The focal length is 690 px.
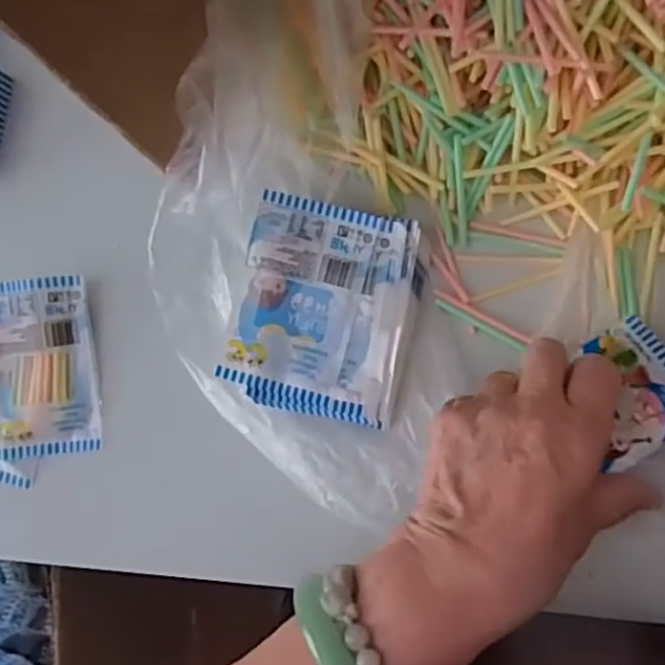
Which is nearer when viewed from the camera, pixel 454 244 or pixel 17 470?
pixel 454 244

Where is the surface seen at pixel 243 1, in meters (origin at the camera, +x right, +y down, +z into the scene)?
(-0.041, -0.152, 0.320)

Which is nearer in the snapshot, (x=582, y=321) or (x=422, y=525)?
(x=422, y=525)

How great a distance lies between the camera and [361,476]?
370 mm

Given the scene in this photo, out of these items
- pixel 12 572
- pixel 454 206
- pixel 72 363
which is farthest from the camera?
pixel 12 572

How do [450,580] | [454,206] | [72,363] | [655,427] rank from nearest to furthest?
[450,580], [655,427], [454,206], [72,363]

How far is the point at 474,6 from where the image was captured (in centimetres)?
33.4

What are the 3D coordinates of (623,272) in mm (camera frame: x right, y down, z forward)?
(152, -31, 358)

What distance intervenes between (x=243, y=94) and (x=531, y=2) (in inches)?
5.54

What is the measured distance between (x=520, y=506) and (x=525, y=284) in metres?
0.128

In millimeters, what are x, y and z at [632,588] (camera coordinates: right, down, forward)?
(155, 132, 353)

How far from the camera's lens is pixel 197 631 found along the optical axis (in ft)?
2.041

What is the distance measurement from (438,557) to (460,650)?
0.119 ft

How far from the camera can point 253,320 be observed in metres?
0.376

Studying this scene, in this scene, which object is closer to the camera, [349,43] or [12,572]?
[349,43]

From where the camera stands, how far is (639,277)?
35.8 centimetres

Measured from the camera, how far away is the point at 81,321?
41.3 centimetres

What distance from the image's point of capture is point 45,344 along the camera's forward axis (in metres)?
0.411

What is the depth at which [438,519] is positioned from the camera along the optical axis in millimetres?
299

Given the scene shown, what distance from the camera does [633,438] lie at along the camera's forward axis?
0.341 m

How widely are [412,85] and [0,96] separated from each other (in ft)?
0.840

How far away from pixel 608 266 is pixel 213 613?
0.480 meters

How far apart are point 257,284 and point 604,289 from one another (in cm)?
18.2
